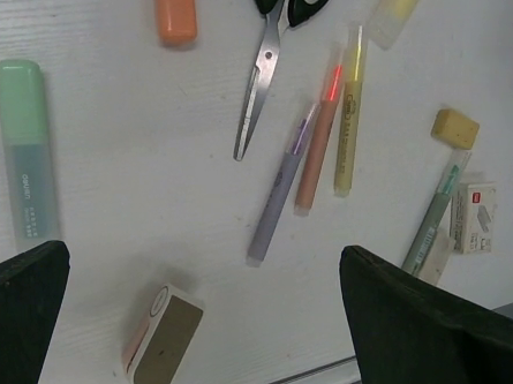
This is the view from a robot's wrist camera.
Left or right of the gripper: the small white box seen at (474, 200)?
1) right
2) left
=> 1) right
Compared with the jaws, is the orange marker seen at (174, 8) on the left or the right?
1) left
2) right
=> 1) left
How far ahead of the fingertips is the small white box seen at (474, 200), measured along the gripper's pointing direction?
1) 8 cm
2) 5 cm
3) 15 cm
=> 3) 15 cm
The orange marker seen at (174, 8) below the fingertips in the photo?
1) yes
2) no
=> 2) no
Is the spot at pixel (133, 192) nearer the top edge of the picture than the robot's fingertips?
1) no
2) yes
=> 2) yes
